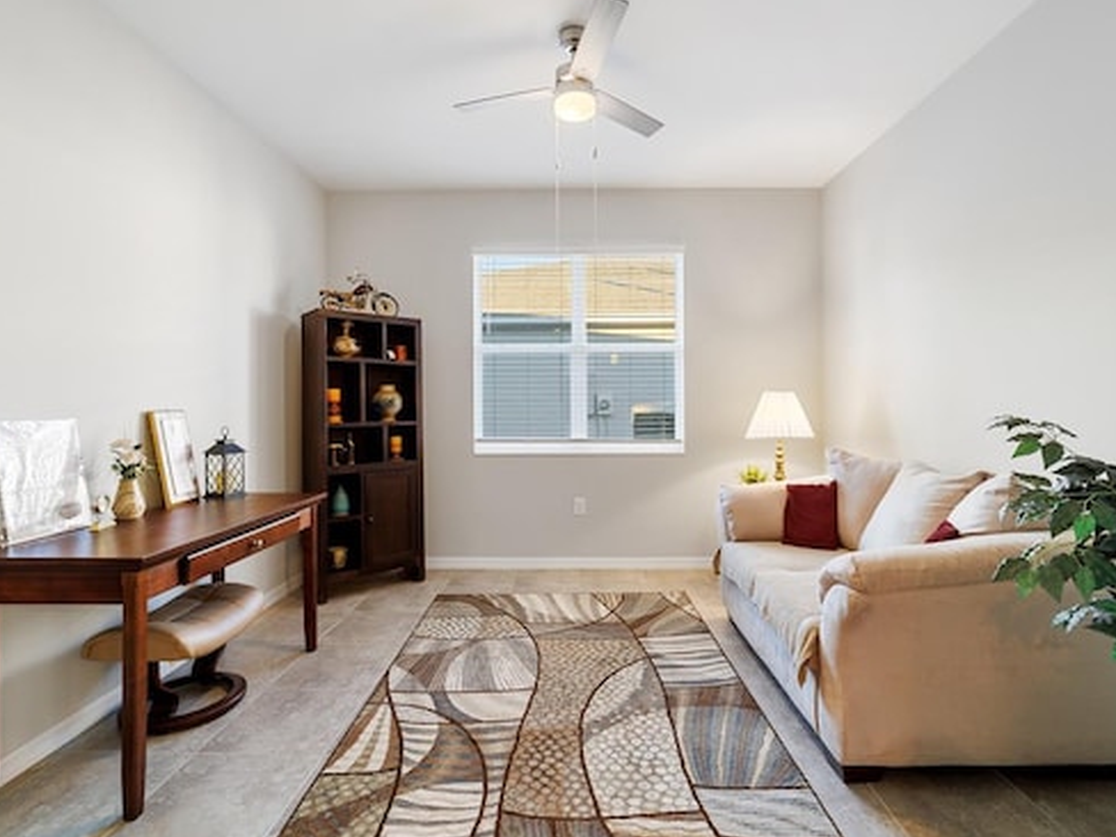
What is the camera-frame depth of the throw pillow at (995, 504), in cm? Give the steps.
Edge pixels: (948, 521), (1041, 522)
Real size across the line of sight: about 31.5 cm
Size in the image = sqrt((1041 - 948)^2 + (522 - 521)^2) = 93 px
Focal length: about 600 px
Distance from the camera = focal length * real size / size in the image = 600 * 31.5 / 93 = 203.2 cm
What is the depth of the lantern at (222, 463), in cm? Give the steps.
Edge pixels: (225, 428), (225, 497)
Real size across the line of sight: about 32.9 cm
Size in the image = 497 - 428 = 69 px
Distance from the camera = focal length * real size / size in the image = 600 * 32.9 / 69 = 286.1 cm
